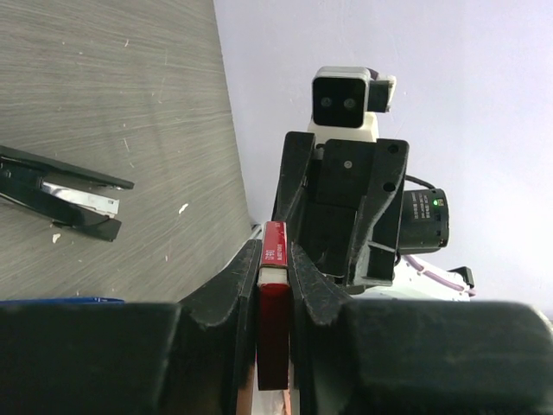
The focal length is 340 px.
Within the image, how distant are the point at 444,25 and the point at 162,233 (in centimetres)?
66.8

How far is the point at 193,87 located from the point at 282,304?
0.585 metres

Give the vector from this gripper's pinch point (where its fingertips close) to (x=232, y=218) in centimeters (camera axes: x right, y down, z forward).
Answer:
(-9.5, 0.4, 59.0)

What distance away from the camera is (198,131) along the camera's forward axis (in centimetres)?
61.8

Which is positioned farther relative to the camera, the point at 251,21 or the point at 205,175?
the point at 251,21

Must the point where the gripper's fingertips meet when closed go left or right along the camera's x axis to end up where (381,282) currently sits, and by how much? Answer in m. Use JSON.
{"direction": "right", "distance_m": 0.069}

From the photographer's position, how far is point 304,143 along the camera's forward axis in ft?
0.810

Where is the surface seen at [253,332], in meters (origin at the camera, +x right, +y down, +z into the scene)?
(-0.007, 0.037, 0.100)

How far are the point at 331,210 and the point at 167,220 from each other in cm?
33.2

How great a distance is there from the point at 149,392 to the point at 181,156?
0.559 meters

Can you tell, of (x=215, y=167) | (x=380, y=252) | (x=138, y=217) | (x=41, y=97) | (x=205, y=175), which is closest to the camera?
(x=380, y=252)

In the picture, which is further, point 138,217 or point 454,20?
point 454,20

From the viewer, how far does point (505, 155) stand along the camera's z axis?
2.384 ft

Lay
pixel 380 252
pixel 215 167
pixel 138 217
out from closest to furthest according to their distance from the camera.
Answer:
pixel 380 252 < pixel 138 217 < pixel 215 167

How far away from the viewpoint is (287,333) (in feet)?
0.352

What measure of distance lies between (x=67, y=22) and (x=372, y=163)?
356mm

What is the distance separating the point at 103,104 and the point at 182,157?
176 millimetres

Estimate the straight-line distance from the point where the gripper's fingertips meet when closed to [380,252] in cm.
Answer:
10.4

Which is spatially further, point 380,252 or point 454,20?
point 454,20

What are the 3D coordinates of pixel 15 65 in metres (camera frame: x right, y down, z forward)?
(-0.234, -0.129, 0.300)

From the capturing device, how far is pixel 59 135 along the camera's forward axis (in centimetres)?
33.8

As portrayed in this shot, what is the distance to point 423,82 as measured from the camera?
71.2cm

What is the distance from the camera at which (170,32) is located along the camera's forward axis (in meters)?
0.550

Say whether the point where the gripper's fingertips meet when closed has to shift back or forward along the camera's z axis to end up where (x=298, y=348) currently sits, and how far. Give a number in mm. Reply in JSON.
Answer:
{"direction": "back", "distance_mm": 77}

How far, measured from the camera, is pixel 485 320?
0.111 feet

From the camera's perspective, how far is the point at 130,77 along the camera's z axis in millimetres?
449

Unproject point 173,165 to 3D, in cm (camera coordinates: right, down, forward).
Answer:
(-16.3, -6.8, 53.3)
